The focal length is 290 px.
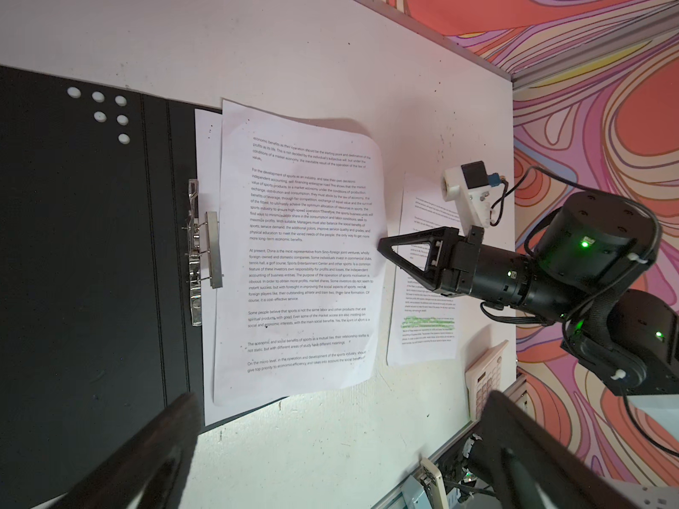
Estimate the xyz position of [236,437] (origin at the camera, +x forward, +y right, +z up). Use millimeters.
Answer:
(316, -114, -189)

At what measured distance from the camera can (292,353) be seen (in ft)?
1.147

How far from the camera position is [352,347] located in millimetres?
408

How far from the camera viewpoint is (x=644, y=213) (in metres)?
0.256

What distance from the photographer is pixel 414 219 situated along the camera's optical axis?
48.3cm

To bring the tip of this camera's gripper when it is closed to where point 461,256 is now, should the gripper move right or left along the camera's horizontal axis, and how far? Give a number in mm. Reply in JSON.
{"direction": "right", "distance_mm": 124}

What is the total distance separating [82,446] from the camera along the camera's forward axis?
0.768ft

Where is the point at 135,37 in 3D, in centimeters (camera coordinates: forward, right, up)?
(24.6, -18.0, 17.9)

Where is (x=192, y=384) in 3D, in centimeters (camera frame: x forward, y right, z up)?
(28.3, -14.7, -12.1)

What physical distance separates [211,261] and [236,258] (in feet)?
0.124

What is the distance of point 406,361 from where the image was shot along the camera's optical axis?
48.6cm

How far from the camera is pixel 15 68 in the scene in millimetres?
203

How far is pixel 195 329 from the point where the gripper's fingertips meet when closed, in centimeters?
23.7

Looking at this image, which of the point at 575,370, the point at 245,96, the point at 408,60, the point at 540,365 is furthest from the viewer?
the point at 540,365

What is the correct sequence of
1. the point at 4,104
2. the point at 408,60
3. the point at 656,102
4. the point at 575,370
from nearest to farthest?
the point at 4,104 → the point at 408,60 → the point at 656,102 → the point at 575,370

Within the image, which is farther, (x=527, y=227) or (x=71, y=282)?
(x=527, y=227)

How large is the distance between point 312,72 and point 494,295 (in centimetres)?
32.7

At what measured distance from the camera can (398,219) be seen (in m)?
0.458

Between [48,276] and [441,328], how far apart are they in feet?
1.775

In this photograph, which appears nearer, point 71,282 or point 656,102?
point 71,282

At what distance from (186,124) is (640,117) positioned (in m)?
0.823

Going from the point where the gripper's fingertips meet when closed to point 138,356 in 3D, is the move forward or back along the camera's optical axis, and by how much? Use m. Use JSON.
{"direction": "forward", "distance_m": 0.161}

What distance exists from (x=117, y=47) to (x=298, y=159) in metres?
0.184

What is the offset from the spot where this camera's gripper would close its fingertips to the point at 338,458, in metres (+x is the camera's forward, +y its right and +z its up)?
(0.309, 0.000, -0.219)

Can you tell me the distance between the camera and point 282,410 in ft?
1.143

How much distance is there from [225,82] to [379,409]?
0.462m

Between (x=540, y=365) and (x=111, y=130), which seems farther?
(x=540, y=365)
